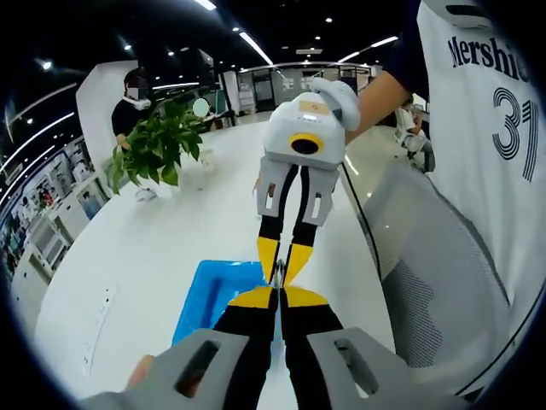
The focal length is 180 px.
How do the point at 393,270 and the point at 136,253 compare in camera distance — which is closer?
the point at 393,270

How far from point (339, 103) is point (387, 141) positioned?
12.712ft

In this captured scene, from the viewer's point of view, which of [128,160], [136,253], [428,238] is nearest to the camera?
[428,238]

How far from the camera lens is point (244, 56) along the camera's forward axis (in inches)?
167.99

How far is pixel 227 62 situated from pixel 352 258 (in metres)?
6.450

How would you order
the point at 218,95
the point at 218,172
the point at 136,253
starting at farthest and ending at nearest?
1. the point at 218,95
2. the point at 218,172
3. the point at 136,253

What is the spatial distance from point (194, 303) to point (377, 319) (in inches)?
11.32

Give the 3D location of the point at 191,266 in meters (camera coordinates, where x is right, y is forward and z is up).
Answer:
(-0.179, 0.336, -0.128)

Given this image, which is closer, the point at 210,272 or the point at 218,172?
the point at 210,272

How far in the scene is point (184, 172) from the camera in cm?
77.5

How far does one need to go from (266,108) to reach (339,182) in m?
5.890

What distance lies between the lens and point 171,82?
401.8cm

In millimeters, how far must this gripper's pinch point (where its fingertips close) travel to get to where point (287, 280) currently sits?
50

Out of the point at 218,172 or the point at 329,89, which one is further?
the point at 218,172

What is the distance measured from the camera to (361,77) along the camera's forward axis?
4271mm

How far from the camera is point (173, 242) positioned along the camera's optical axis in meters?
0.402

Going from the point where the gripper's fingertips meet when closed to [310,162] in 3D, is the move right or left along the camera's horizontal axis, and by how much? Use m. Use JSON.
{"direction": "right", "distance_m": 0.030}

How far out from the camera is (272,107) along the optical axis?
540.2 centimetres

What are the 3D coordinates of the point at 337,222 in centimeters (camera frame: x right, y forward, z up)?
(14.1, 39.6, -3.7)

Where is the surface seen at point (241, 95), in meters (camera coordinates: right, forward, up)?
(-1.152, 5.168, 3.741)

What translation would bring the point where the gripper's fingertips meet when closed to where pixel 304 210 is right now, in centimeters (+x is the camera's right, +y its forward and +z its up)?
(2.5, 6.3, 5.4)

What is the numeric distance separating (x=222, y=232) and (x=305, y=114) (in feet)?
1.166

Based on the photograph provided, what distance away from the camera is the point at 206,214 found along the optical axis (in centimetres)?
48.2

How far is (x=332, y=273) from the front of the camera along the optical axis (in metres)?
0.292

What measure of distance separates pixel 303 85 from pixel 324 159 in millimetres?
6164

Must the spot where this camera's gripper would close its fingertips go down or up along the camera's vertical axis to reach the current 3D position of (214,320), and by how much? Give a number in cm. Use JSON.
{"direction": "down", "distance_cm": 12.7}

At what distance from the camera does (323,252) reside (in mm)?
334
